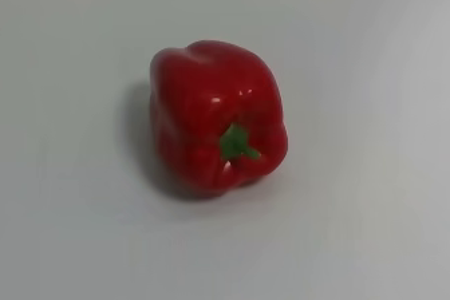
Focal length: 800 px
I'd like the distance from the camera to the pepper. Answer in mm. No need to be exact. -> It's 420mm away.
What gripper opening do I need for the pepper? Answer in mm. No need to be exact. -> 72mm
